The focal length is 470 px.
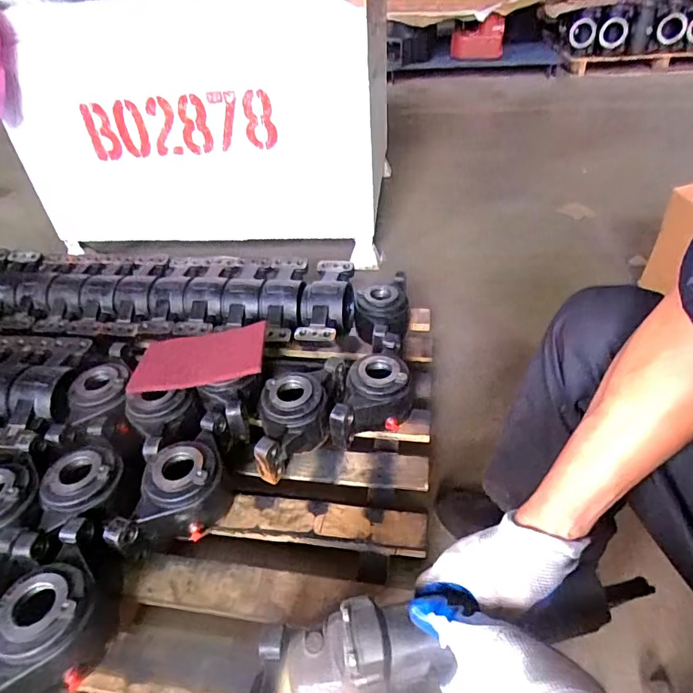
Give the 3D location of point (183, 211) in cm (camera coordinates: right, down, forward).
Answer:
(-48.6, -40.3, 141.7)

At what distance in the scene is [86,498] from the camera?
65.4cm

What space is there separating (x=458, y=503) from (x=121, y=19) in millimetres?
1248

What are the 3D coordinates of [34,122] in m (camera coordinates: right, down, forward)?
(-0.826, -0.593, 1.259)

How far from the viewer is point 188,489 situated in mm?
651

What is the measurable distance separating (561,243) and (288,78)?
3.142 feet

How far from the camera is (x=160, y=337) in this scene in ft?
3.27

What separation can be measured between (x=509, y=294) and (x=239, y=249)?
84.8 cm

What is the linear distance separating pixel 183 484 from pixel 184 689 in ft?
0.77

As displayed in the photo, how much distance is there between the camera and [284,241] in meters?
1.51

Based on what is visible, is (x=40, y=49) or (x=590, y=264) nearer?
(x=40, y=49)

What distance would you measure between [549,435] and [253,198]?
1.08 m

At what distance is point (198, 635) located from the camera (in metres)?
0.69

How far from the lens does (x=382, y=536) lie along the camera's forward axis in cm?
68.1

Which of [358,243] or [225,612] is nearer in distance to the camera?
[225,612]

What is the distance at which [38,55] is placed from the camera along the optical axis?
1.14 m

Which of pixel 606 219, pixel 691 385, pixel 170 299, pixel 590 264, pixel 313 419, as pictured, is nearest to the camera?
pixel 691 385

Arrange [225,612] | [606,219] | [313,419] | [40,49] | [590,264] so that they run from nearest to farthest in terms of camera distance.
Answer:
[225,612]
[313,419]
[40,49]
[590,264]
[606,219]

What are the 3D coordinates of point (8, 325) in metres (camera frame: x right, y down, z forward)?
(-0.757, -0.048, 1.064)

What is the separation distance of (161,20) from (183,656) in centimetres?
123.7

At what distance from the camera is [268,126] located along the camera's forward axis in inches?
47.76

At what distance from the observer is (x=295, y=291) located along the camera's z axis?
3.251ft

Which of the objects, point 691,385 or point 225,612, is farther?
point 225,612
